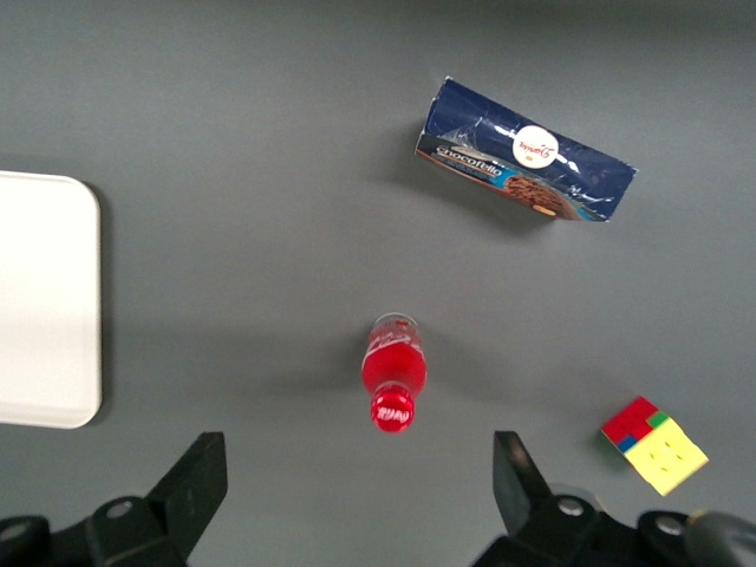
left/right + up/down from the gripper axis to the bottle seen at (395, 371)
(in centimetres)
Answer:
1.7 right; 3.5 down
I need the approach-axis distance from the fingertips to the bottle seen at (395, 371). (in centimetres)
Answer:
18.0
